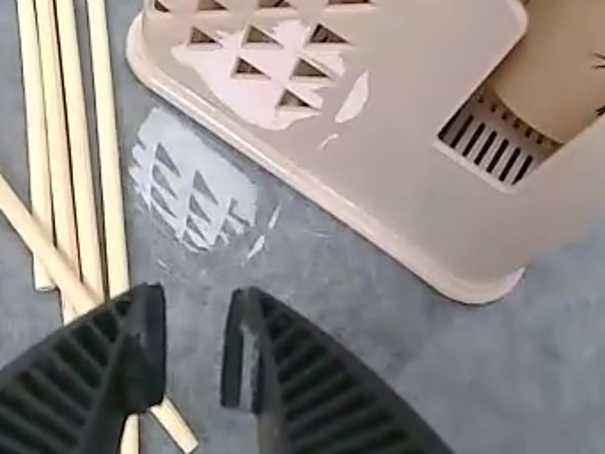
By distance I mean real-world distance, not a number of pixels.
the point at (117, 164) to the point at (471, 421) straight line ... 0.127 m
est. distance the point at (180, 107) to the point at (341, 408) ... 0.163 m
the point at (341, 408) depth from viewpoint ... 0.103 m
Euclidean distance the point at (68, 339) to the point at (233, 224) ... 0.134 m
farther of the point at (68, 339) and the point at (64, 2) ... the point at (64, 2)
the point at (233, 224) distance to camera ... 0.242 m
